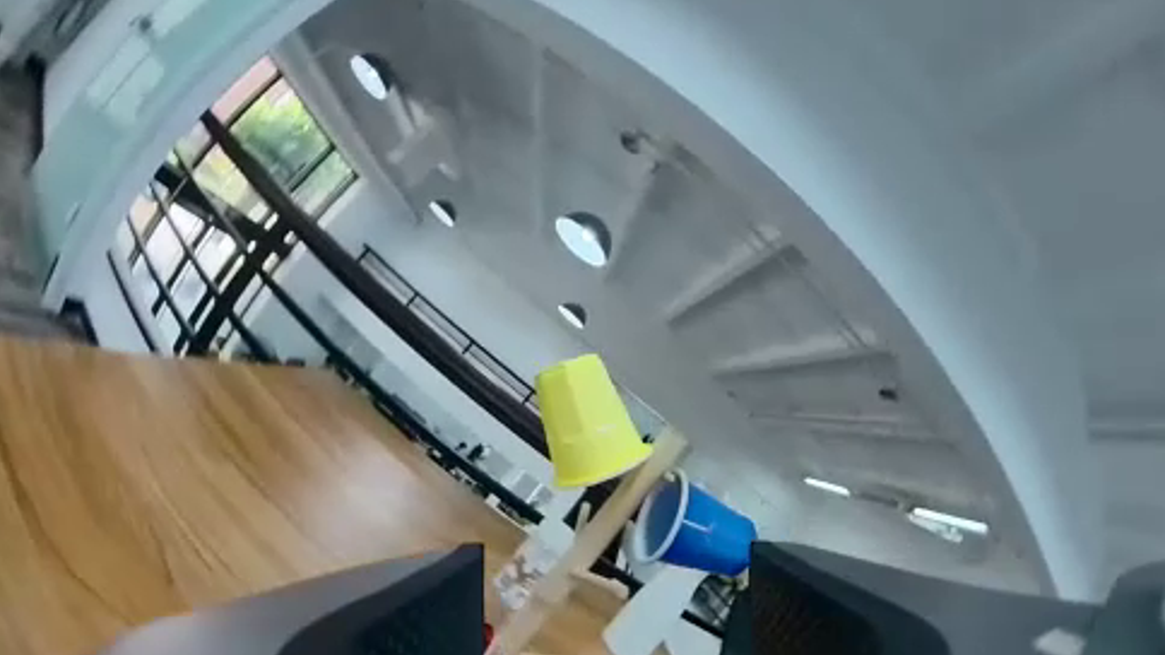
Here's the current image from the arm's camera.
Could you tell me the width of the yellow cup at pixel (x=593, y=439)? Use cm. 5.1
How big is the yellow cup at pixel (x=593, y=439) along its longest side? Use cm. 7.6
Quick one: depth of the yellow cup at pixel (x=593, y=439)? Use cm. 21.8
